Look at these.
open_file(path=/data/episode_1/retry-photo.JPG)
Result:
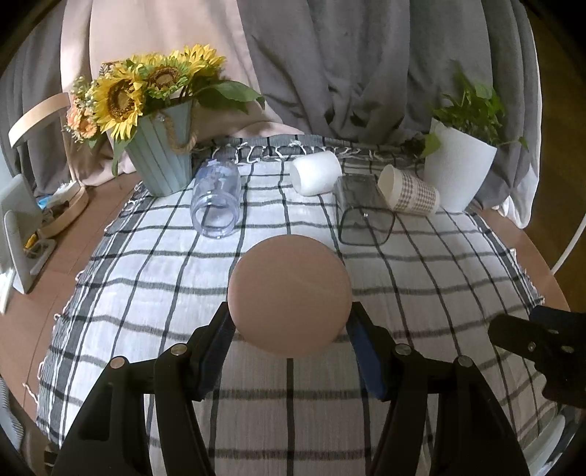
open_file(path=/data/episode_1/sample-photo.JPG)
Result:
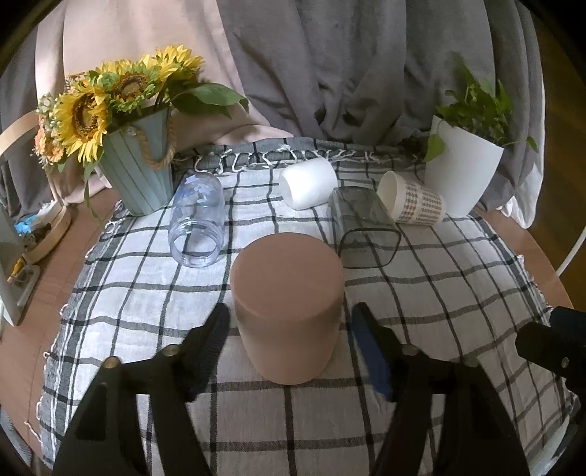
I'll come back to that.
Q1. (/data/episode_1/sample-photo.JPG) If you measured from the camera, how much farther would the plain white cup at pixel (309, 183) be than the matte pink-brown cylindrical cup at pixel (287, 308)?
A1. 0.19 m

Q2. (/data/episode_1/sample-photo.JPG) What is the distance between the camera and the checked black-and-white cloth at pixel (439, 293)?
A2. 0.22 m

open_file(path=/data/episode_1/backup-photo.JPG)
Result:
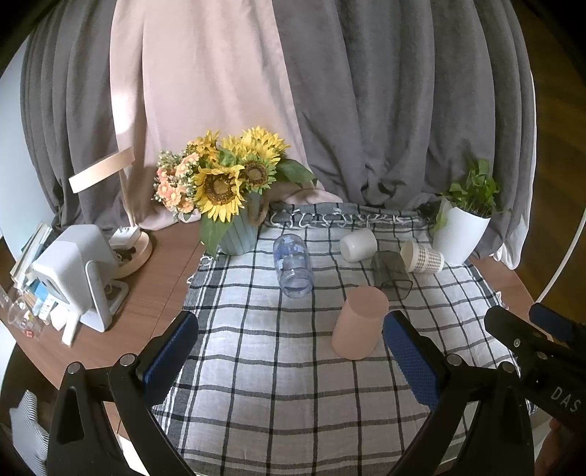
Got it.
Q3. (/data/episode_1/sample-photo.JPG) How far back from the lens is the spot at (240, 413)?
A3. 0.14 m

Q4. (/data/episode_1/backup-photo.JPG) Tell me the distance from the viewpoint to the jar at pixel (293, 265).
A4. 0.40 m

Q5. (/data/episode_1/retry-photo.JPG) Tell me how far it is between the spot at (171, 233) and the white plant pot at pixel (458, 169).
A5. 0.47 m

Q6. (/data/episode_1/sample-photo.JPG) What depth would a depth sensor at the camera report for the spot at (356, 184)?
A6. 0.37 m

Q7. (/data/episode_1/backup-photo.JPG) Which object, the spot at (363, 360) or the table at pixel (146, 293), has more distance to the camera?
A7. the table at pixel (146, 293)

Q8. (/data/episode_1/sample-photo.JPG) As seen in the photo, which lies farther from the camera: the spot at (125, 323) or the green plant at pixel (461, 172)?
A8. the green plant at pixel (461, 172)

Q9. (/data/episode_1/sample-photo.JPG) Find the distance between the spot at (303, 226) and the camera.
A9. 0.30 m

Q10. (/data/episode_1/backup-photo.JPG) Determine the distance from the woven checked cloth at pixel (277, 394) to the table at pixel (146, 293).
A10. 0.36 m

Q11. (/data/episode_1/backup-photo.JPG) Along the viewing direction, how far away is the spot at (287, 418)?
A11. 0.24 m

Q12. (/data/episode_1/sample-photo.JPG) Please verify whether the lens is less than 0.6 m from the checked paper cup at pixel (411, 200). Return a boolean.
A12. true

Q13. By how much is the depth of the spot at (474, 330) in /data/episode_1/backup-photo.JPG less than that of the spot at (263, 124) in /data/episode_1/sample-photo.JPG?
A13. 0.13 m

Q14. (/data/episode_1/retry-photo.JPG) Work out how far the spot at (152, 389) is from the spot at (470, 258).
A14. 0.38 m

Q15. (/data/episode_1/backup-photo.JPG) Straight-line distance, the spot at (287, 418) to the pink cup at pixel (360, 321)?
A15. 0.17 m

